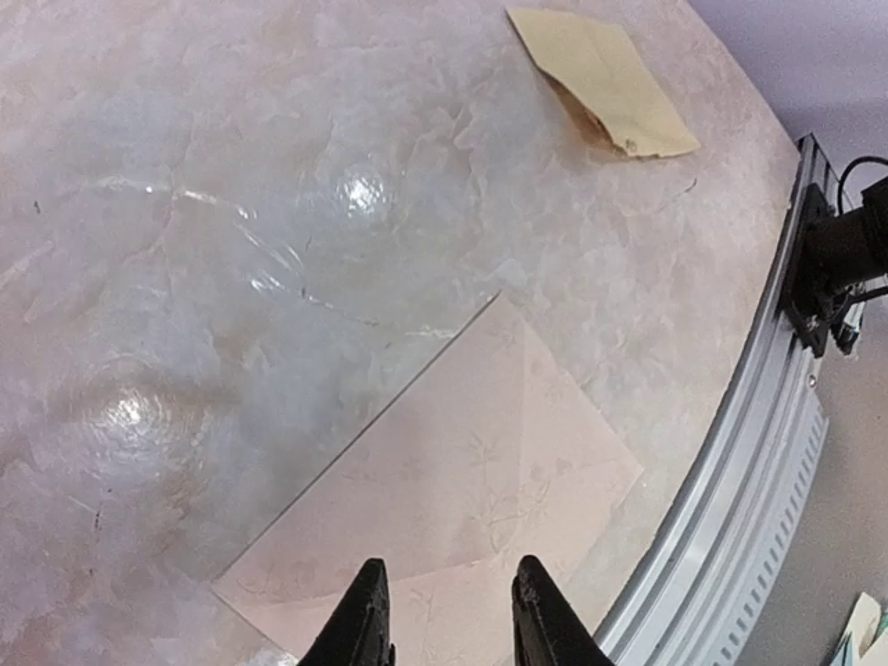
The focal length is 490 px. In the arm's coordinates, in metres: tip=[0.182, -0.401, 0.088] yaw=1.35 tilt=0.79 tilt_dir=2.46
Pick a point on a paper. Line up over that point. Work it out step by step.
Paper: at (587, 54)
Going straight down, the gripper lands at: (359, 524)
Gap right in the image ≈ 0.136 m
Gap up in the image ≈ 0.265 m
Image right, in the arm's axes = (cos(yaw), sin(yaw)) = (cos(1.35), sin(1.35)) = (0.219, 0.976)
Image up, in the arm's axes = (-sin(yaw), cos(yaw)) = (-0.976, 0.219)
Move = gap right × image right + gap up × image up = 0.136 × (0.219, 0.976) + 0.265 × (-0.976, 0.219) = (-0.229, 0.191) m
New position = tip + move = (0.182, -0.401) + (-0.229, 0.191) = (-0.047, -0.210) m
Distance to move = √((-0.229)² + 0.191²) = 0.298 m
Lined up before moving (within 0.02 m)? 0.298 ≥ 0.02, so no
